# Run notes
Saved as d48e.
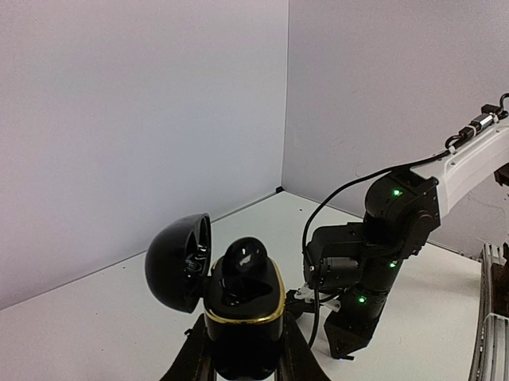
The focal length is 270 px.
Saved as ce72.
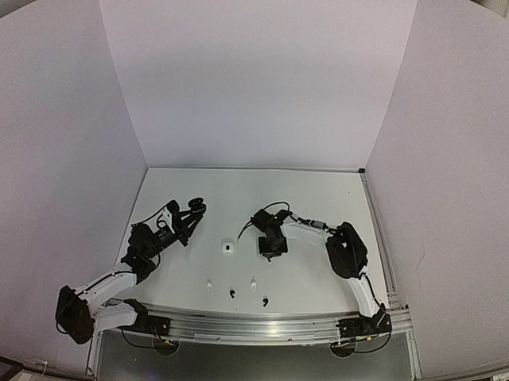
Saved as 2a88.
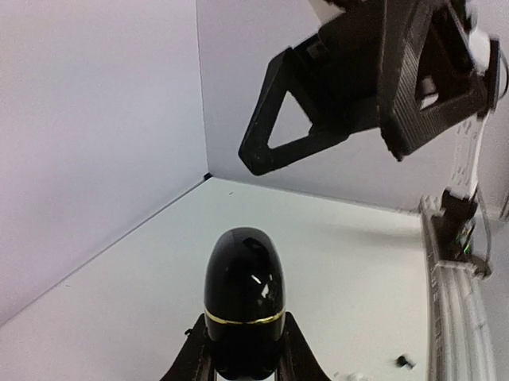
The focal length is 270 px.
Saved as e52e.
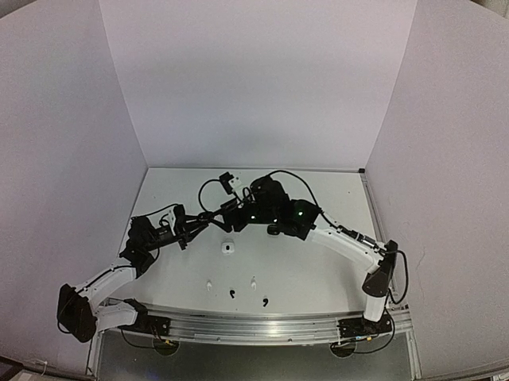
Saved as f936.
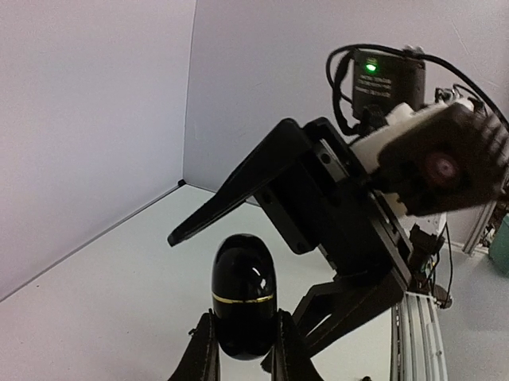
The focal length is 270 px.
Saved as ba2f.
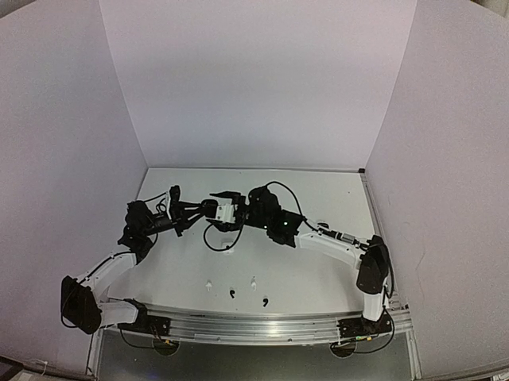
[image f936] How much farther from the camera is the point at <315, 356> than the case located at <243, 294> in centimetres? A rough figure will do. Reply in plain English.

Something like 31 cm.

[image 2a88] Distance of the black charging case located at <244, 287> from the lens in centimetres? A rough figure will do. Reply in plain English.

The depth is 7 cm.

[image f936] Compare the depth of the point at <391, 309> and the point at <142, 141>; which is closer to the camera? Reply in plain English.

Looks like the point at <391, 309>.

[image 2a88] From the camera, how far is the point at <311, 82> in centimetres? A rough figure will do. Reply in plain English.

It's about 15 cm away.

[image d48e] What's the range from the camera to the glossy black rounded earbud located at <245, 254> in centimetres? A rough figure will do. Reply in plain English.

About 9 cm from the camera.

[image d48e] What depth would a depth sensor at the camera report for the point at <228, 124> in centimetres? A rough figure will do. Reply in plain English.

Estimated at 73 cm.

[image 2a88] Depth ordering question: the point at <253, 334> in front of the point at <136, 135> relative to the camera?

yes

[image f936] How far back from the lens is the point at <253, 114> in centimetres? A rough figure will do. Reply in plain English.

Roughly 81 cm from the viewpoint.

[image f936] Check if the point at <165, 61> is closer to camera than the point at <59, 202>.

no

